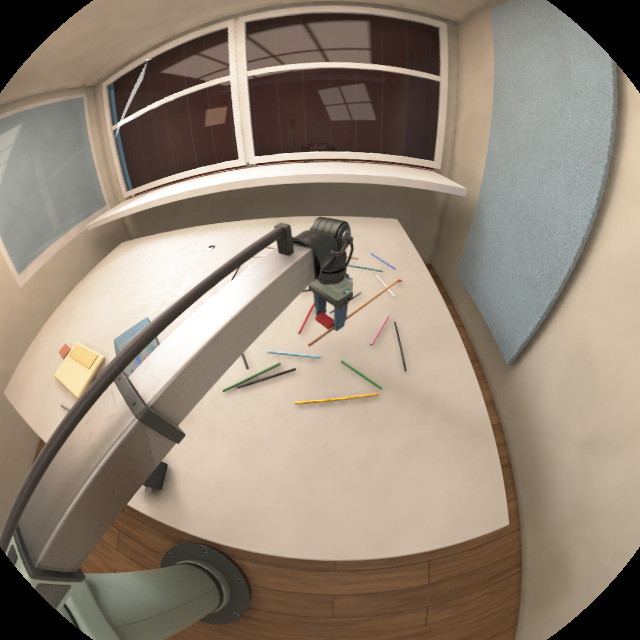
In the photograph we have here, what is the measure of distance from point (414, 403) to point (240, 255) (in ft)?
1.633

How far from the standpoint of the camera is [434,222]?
1995 millimetres

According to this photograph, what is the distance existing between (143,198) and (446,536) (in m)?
2.589

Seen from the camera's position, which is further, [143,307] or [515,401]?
[515,401]

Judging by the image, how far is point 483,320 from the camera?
1.389 m

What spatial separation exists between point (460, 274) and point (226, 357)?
1.835 meters

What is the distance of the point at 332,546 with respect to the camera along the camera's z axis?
299mm

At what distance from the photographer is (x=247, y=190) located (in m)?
1.881

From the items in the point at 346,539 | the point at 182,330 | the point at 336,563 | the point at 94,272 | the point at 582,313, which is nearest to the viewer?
the point at 182,330

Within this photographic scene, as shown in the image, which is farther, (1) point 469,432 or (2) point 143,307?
(2) point 143,307

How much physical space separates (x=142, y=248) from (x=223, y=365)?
1632 millimetres

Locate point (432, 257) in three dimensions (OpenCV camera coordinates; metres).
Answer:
(1.203, -0.668, 2.274)

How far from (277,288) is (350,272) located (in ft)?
2.152

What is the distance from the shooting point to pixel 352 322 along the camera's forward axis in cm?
71.9

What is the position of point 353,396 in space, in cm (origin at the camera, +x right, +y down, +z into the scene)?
(7.9, 18.1, 53.5)

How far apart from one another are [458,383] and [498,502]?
13.30 inches

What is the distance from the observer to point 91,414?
151mm

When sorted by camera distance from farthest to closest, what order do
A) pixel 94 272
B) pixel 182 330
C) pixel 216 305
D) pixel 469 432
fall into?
pixel 94 272 > pixel 469 432 > pixel 216 305 > pixel 182 330

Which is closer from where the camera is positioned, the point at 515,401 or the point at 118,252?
the point at 515,401

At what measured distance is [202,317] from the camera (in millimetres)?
252

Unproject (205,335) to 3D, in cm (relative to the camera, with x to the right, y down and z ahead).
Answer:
(-12.3, 1.7, 23.3)

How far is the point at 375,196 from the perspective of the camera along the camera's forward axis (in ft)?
6.184

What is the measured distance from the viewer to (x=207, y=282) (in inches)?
8.92
